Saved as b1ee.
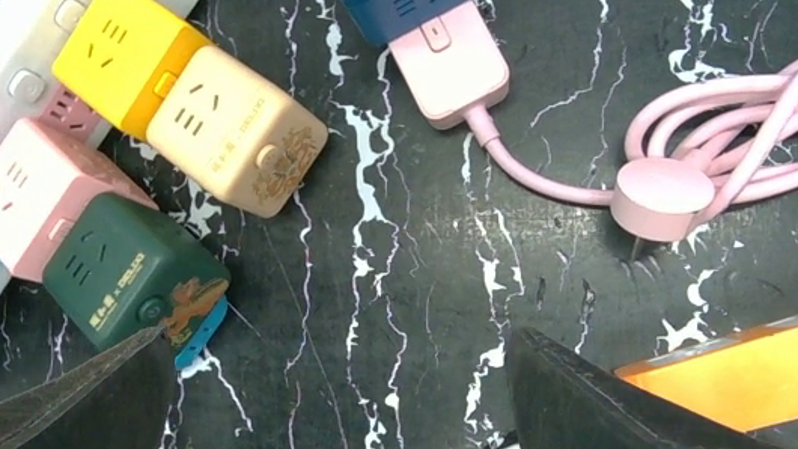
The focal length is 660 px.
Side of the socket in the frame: left.
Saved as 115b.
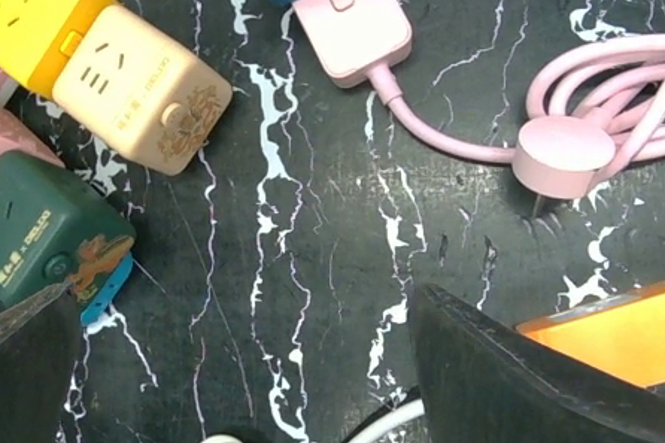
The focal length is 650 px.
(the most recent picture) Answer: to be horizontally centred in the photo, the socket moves right.
